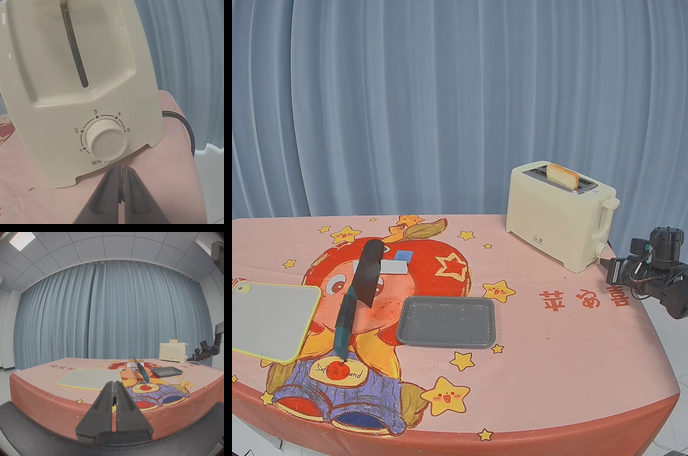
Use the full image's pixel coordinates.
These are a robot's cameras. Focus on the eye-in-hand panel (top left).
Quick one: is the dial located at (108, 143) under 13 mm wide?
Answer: no
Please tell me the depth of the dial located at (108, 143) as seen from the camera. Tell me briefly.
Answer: Roughly 82 mm from the viewpoint.
